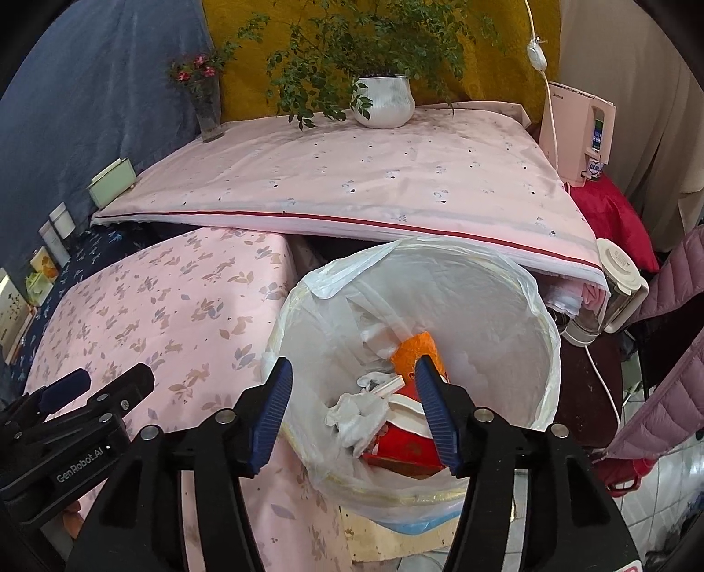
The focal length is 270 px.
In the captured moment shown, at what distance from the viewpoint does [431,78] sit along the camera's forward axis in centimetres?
52.5

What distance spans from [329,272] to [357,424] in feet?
0.567

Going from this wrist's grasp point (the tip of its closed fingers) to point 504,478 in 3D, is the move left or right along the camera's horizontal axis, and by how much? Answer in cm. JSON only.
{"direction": "right", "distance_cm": 3.6}

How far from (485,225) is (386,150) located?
28.1cm

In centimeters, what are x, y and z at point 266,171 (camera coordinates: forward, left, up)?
(45.1, 16.1, 23.0)

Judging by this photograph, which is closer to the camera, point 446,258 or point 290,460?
point 290,460

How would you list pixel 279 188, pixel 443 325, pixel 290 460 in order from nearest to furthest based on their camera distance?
pixel 290 460 < pixel 443 325 < pixel 279 188

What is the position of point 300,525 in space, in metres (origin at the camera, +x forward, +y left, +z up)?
(0.141, 0.038, -0.165)

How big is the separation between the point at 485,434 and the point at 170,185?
0.758m

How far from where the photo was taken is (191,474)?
15.7 cm

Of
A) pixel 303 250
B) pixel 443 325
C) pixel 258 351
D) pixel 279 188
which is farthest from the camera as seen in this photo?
pixel 303 250

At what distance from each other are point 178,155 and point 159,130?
0.731ft

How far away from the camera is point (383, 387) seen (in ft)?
1.164

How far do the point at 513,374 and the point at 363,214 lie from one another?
0.805 ft

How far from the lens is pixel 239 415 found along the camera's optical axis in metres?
0.076

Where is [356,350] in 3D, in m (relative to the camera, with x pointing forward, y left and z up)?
(0.352, -0.003, -0.071)

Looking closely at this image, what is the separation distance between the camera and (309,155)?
0.476 metres

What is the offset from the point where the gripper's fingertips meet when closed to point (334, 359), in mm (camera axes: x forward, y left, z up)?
(192, 25, -39)

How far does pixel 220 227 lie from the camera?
403 mm

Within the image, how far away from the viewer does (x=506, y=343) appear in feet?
0.849

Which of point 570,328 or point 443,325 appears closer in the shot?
point 443,325

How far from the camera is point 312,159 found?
459 millimetres

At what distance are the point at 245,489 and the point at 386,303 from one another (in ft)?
0.809

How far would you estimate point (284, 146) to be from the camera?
0.552 metres

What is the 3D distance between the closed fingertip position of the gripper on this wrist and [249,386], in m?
0.126

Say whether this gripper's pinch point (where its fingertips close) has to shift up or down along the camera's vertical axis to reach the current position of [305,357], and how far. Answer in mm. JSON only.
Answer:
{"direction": "down", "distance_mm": 24}
